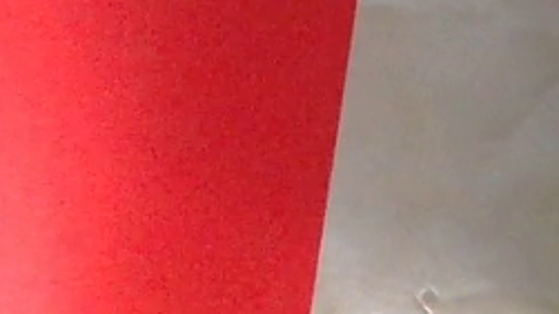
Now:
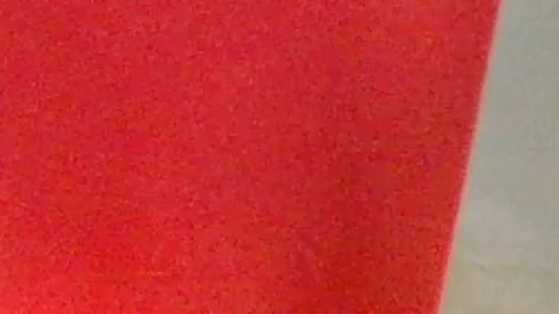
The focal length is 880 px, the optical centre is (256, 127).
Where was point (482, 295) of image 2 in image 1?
[331, 292]
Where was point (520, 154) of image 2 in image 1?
[347, 208]
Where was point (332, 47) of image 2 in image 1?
[246, 147]
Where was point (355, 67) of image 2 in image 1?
[258, 158]
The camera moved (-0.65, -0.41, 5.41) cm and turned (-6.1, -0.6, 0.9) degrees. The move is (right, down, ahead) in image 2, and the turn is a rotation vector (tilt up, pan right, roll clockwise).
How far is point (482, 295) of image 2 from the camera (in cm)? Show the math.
In image 1: (331, 292)
Lens distortion: small
With the camera's turn undone = (331, 292) rotated by (6.1, 0.6, -0.9) degrees = (341, 195)
Shift in x = 341 - 482 = -141 px
Pixels from centre = 341 - 256 = 85 px
Depth = (focal length × move right - pixels from centre × move ahead) / shift = (880 × (-0.65) - 85 × 5.41) / (-141) = (-572 - 459.85) / (-141) = -1031.85 / (-141) = 7.3 cm
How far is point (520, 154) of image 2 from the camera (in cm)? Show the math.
In image 1: (347, 208)
Lens distortion: small
With the camera's turn undone = (347, 208) rotated by (6.1, 0.6, -0.9) degrees = (356, 113)
Shift in x = 356 - 520 = -164 px
Pixels from centre = 356 - 256 = 100 px
Depth = (focal length × move right - pixels from centre × move ahead) / shift = (880 × (-0.65) - 100 × 5.41) / (-164) = (-572 - 541) / (-164) = -1113 / (-164) = 6.8 cm
